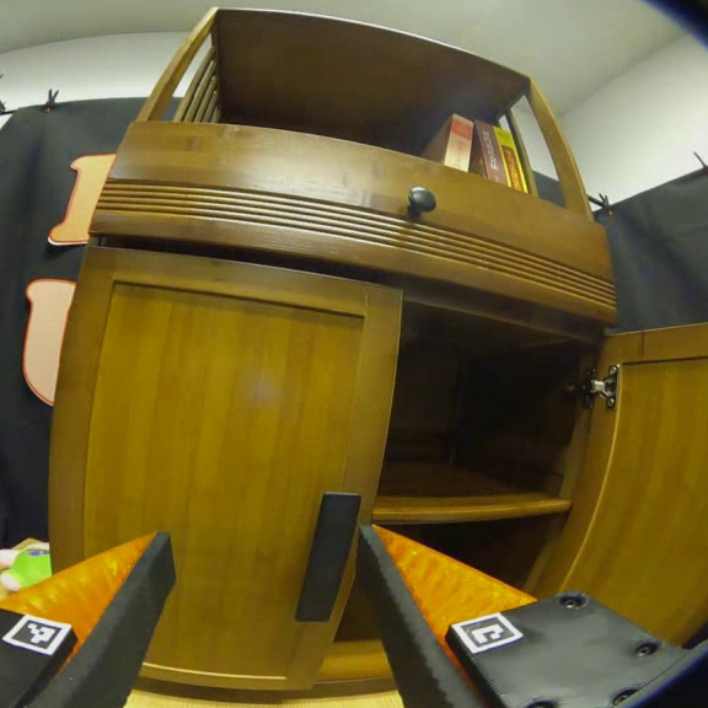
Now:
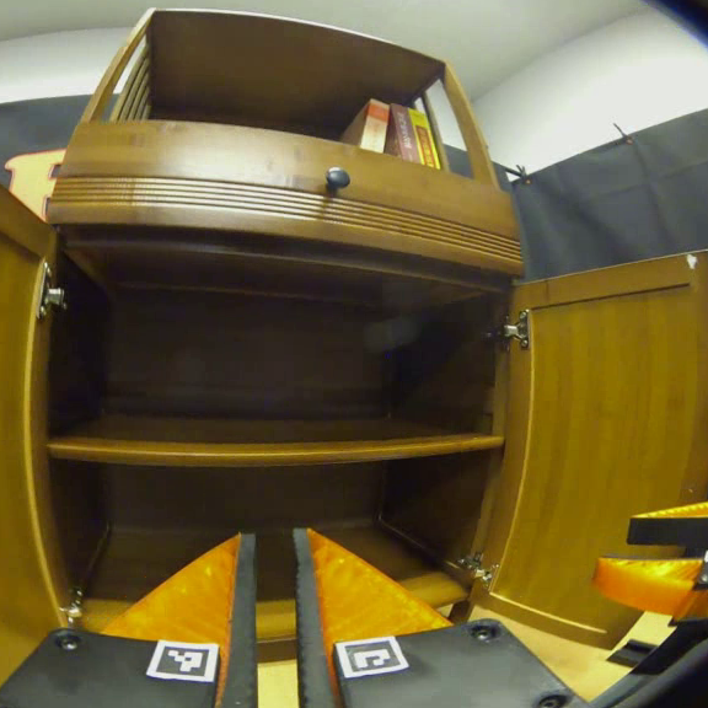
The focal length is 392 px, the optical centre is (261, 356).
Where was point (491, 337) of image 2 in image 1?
[573, 391]
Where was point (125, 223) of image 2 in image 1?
[178, 237]
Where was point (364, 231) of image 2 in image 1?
[447, 264]
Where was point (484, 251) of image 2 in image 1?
[577, 294]
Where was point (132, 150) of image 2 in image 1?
[189, 155]
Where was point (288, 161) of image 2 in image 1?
[365, 177]
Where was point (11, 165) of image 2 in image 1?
[77, 165]
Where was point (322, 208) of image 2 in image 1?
[402, 234]
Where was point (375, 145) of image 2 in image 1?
[460, 164]
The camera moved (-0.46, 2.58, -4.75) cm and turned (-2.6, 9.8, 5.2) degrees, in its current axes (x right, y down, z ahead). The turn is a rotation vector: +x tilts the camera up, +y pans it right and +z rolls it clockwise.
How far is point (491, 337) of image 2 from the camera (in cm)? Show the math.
In image 1: (573, 391)
Lens distortion: too large to triangulate
Depth ≈ 47.9 cm
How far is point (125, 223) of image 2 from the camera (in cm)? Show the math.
In image 1: (178, 237)
Lens distortion: too large to triangulate
Depth ≈ 33.4 cm
